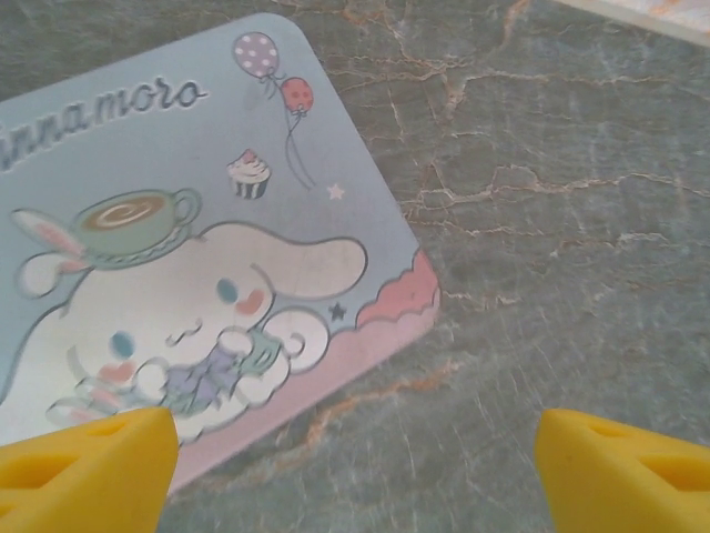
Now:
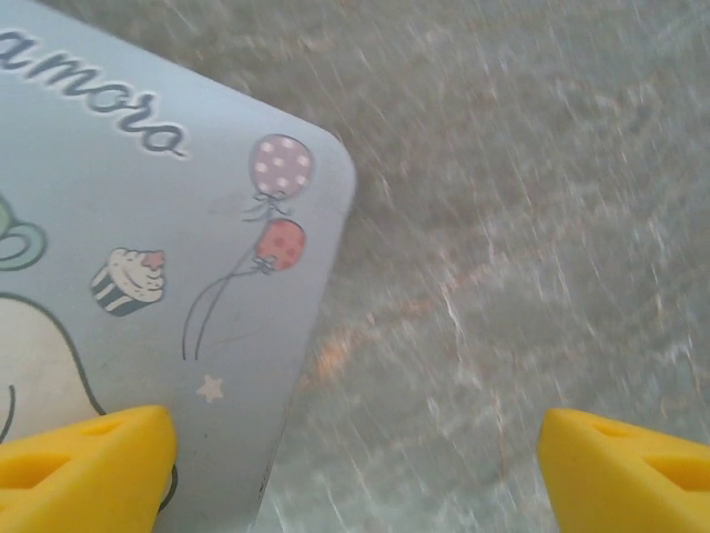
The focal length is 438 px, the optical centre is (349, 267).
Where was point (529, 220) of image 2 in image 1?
hidden
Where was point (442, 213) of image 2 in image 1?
hidden
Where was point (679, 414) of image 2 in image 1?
out of view
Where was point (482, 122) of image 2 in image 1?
[629, 375]
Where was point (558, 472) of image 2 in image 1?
on the gripper
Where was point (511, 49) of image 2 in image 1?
[665, 309]
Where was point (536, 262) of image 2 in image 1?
hidden
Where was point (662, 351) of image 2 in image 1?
out of view
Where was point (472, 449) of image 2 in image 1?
out of view
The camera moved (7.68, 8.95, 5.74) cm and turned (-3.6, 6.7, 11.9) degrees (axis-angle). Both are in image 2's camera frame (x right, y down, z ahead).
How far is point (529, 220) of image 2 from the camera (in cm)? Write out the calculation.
Match in image 1: hidden, so can't triangulate
Estimated depth ≈ 22.7 cm
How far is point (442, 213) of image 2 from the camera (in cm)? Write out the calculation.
Match in image 1: hidden, so can't triangulate
Estimated depth ≈ 21.0 cm
